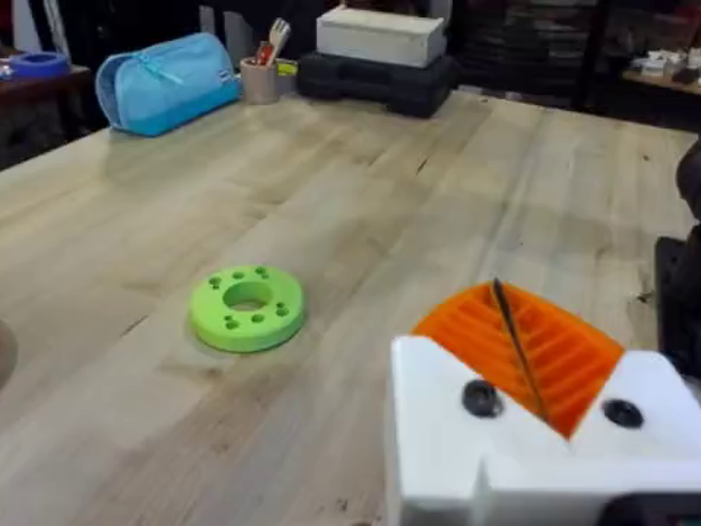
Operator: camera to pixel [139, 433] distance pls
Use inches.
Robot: About 13 inches.
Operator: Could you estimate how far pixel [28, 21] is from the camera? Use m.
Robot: About 1.74 meters.
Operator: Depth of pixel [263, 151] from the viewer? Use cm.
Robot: About 69 centimeters.
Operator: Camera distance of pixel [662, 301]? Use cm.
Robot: About 44 centimeters.
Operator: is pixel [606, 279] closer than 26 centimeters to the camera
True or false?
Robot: False.
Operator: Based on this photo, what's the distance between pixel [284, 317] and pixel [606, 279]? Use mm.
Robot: About 302 millimeters.
